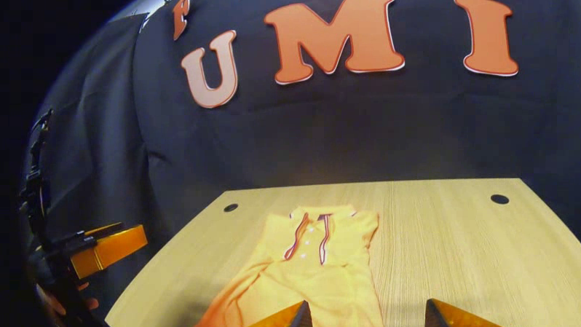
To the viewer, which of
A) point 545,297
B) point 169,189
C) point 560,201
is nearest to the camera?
point 545,297

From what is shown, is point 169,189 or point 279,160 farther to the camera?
point 169,189

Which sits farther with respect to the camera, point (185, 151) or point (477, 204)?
point (185, 151)

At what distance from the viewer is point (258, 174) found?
83.9 cm

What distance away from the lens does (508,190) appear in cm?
42.4

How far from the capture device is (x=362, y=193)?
627 mm

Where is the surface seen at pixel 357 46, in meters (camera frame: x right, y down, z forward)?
(0.137, -0.345, 0.516)

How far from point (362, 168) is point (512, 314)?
589 mm

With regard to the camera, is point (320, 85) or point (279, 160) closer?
point (320, 85)

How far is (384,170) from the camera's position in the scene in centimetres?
65.8

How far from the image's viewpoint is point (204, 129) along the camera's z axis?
0.831m

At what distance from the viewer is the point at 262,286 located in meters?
0.330

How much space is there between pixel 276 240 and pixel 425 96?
0.538 meters

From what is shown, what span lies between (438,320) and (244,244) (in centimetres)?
48.0

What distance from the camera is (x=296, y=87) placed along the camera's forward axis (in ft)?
2.077

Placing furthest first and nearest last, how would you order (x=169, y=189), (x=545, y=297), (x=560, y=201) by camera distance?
(x=169, y=189)
(x=560, y=201)
(x=545, y=297)

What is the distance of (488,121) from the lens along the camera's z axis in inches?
18.17

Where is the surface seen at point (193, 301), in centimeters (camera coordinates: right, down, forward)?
(-20.9, 27.0, 34.6)

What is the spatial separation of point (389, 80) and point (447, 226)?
1.402 ft

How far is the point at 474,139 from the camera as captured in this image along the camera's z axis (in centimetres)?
50.1

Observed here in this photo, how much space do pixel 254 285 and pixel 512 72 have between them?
810 millimetres

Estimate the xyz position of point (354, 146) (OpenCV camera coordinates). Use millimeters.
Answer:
(181, -58, 661)

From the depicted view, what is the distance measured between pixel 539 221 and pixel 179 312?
0.775 m
